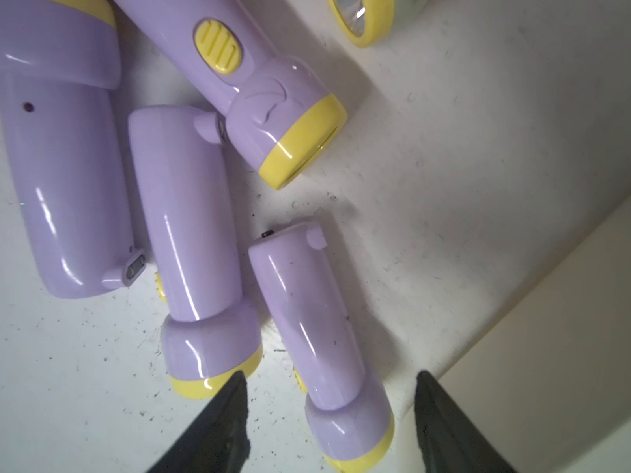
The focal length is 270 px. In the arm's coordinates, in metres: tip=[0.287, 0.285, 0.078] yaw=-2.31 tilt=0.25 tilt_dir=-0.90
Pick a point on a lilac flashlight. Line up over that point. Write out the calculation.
Lilac flashlight: pixel (316, 319)
Where the gripper would land: (330, 332)
Gap right in the picture ~ -0.007 m
Gap up in the picture ~ 0.007 m
Picture right, in the arm's axes = (cos(yaw), sin(yaw)) = (cos(-2.31), sin(-2.31)) = (-0.674, -0.739)
Picture up, in the arm's axes = (-sin(yaw), cos(yaw)) = (0.739, -0.674)
Move = gap right * picture right + gap up * picture up = -0.007 * (-0.674, -0.739) + 0.007 * (0.739, -0.674) = (0.010, 0.000) m
Target = tip + move = (0.287, 0.285) + (0.010, 0.000) = (0.297, 0.285) m
Distance to move = sqrt(0.010**2 + 0.000**2) = 0.010 m
Lined up already (within 0.02 m)? 0.010 < 0.02, so yes
